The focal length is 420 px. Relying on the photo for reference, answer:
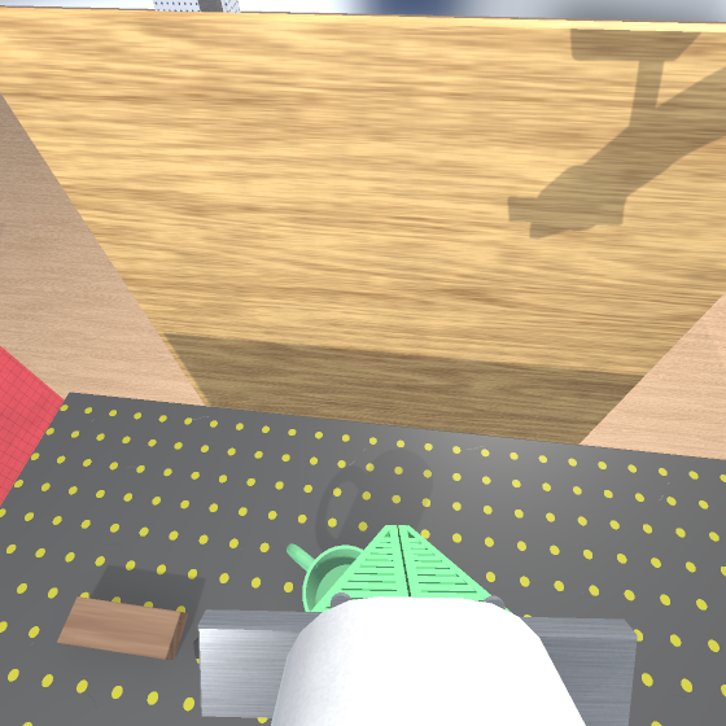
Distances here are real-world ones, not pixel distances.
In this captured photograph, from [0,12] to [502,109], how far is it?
49.8 cm

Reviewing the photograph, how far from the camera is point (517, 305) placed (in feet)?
2.09

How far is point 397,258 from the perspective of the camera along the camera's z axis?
591 millimetres

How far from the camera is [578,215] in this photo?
1.654 feet

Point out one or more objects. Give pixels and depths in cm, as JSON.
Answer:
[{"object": "block", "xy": [123, 628], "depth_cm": 40.8}]

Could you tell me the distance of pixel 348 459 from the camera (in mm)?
528

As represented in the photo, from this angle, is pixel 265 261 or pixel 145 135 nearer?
pixel 145 135

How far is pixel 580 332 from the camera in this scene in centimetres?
66.8

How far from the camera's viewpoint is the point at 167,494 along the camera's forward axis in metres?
0.51

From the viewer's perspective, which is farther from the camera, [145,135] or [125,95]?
[145,135]

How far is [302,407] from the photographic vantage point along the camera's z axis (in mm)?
991

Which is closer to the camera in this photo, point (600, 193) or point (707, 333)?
point (600, 193)

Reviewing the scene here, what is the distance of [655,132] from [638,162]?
0.101ft

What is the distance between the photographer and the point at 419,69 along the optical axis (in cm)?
40.1

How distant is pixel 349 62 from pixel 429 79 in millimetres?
78

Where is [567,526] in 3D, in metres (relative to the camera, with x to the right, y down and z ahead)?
(0.230, 0.185, 0.478)

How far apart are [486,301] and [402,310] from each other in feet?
0.42

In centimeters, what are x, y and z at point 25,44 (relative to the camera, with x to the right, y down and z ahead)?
(-33.9, -32.0, 42.5)
